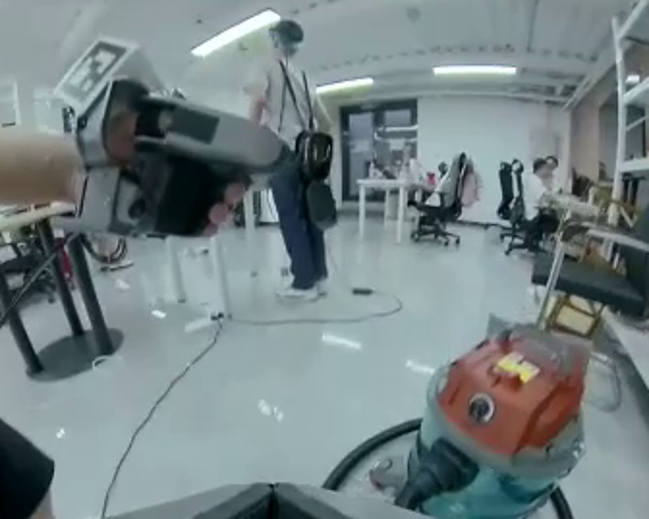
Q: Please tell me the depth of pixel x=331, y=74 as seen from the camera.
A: 5431mm
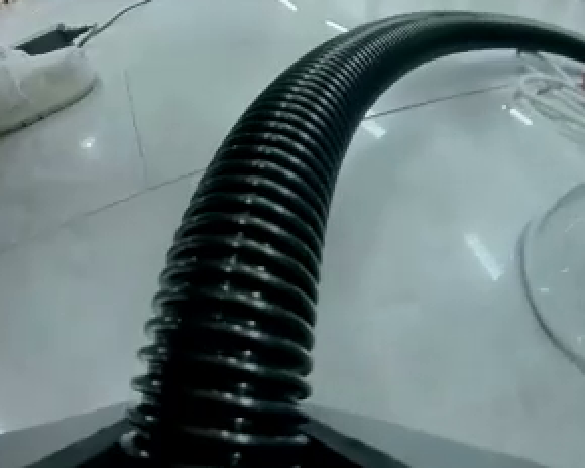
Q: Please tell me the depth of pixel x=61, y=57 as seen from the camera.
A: 248mm
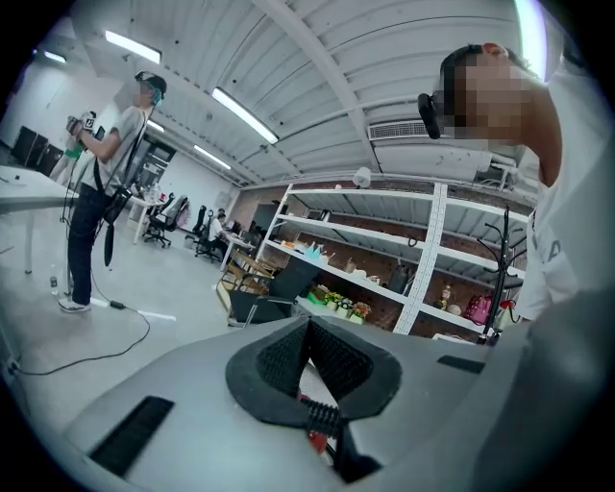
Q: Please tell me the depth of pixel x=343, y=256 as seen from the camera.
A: 2041mm
